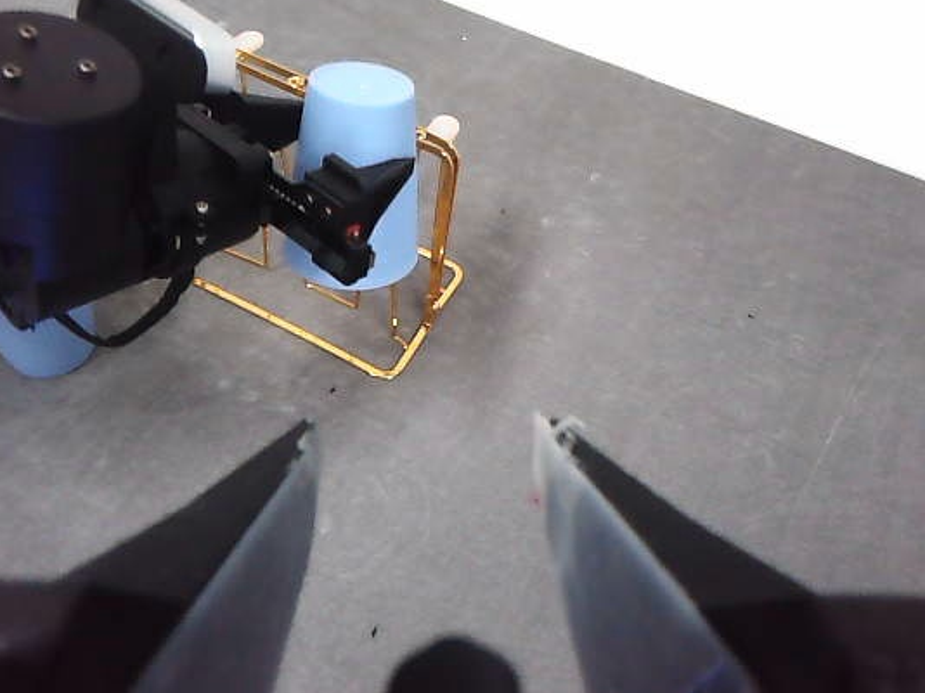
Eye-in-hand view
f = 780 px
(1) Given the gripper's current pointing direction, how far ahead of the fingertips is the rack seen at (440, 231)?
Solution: I'd say 37.7 centimeters.
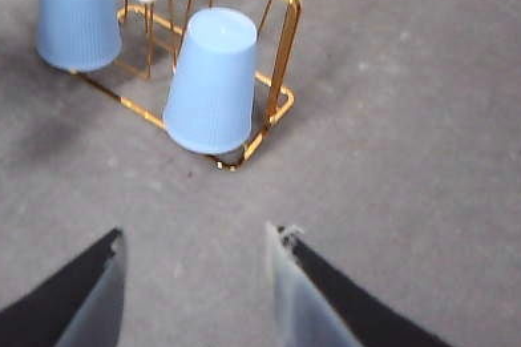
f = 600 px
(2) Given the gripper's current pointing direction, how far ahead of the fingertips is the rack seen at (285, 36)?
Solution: I'd say 37.8 centimeters.
